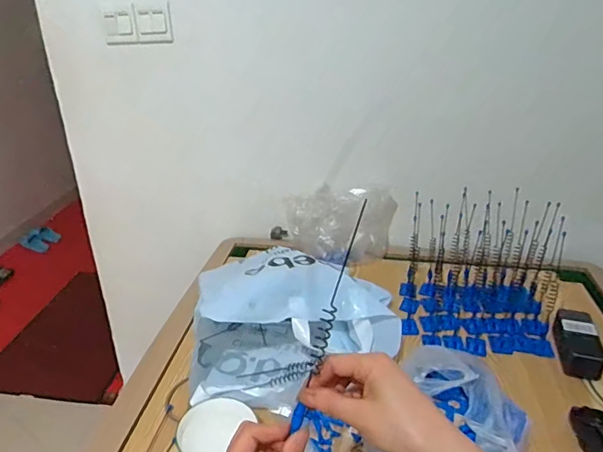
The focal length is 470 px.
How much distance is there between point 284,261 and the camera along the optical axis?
86.6 centimetres

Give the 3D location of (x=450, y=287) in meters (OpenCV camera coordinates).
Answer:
(0.306, 0.128, 0.995)

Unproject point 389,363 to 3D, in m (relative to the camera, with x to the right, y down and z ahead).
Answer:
(0.067, 0.105, 0.365)

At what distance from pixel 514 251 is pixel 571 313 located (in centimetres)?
14.6

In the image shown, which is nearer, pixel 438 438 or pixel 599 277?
pixel 438 438

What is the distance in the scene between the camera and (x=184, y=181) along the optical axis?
4.553ft

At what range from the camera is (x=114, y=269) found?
4.689 feet

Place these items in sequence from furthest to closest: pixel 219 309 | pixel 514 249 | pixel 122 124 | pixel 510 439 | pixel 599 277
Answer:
pixel 122 124
pixel 599 277
pixel 514 249
pixel 219 309
pixel 510 439

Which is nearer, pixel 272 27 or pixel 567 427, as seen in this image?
pixel 567 427

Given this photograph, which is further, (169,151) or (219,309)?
(169,151)

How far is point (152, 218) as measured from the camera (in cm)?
140.6

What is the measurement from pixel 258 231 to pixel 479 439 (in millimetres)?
805

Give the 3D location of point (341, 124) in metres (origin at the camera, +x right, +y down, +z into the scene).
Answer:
(0.105, -0.274, 1.271)

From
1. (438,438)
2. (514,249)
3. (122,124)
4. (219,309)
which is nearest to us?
(438,438)

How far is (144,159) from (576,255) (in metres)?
1.210

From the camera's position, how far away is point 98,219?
1.418 m

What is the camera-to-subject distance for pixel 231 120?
134.2 cm

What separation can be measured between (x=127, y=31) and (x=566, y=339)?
1133 mm

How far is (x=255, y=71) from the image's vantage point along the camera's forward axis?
4.268 ft

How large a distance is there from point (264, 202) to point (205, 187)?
19.4 centimetres

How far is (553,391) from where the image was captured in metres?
0.781

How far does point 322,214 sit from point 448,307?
35.1cm

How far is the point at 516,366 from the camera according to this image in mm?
848
